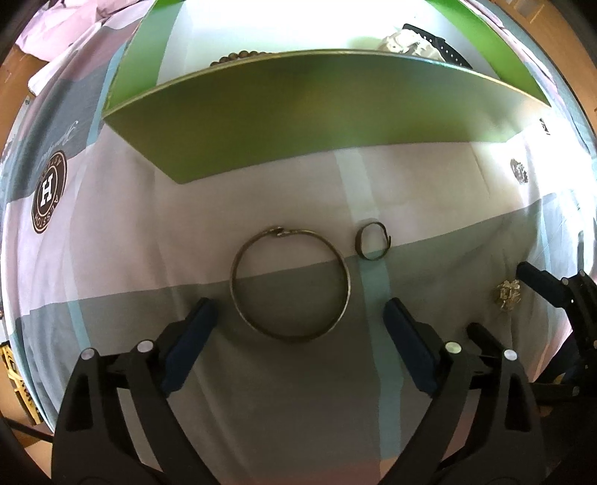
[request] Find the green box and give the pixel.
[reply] (317, 123)
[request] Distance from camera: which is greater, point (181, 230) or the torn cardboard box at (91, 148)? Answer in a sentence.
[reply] The camera can't see the torn cardboard box from here.
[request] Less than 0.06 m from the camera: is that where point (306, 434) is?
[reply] no
